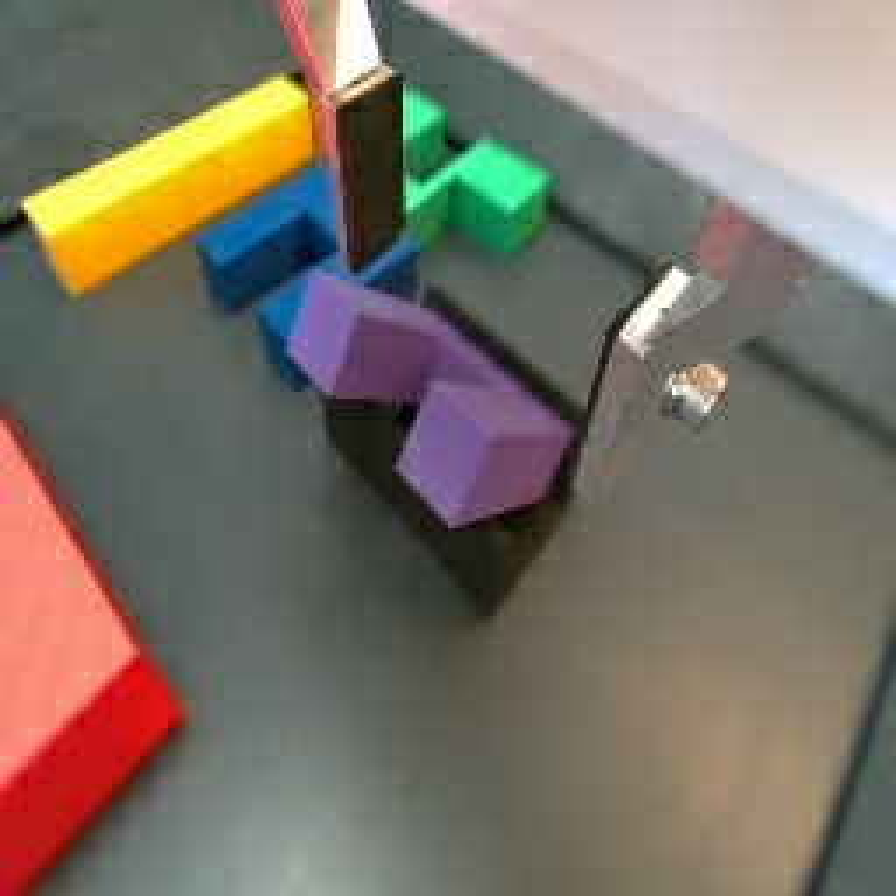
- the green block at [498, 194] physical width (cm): 7.2
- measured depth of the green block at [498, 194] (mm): 380
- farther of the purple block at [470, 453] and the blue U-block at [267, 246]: blue U-block
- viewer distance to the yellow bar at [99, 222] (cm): 35.0
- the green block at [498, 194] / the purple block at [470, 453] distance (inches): 9.0
